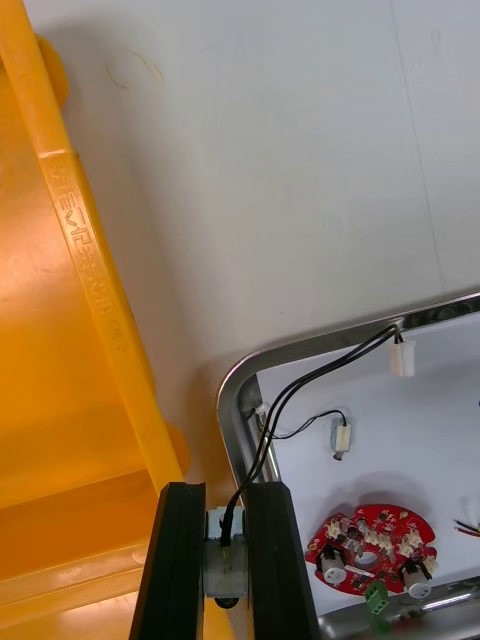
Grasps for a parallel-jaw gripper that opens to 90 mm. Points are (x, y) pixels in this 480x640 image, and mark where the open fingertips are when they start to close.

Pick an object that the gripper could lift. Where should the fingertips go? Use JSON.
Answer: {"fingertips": [[316, 430], [361, 432]]}

